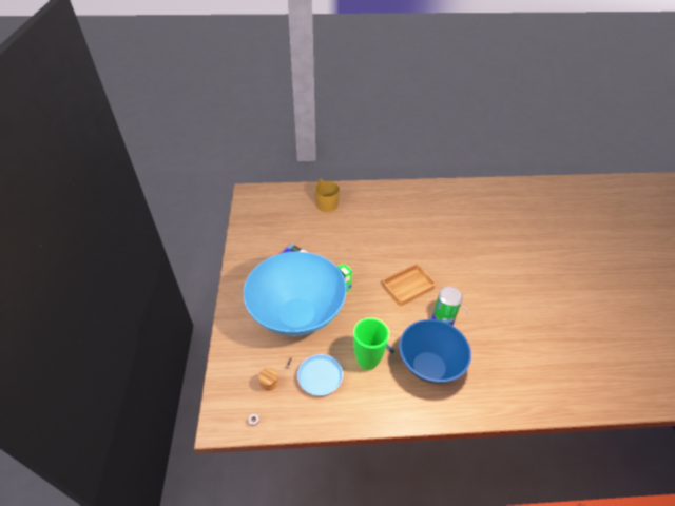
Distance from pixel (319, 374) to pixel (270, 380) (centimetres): 11.0 centimetres
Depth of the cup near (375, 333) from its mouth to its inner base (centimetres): 11.1 centimetres
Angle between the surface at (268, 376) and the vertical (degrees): 89 degrees
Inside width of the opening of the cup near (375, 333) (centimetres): 6.8 centimetres
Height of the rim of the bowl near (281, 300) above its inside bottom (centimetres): 9.5 centimetres
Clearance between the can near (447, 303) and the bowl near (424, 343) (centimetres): 0.8 centimetres
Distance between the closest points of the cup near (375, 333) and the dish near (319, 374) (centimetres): 3.9 centimetres
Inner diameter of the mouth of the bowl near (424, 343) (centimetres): 14.6 centimetres
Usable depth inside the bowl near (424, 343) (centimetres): 7.5 centimetres
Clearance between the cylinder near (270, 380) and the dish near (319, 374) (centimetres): 4.3 centimetres
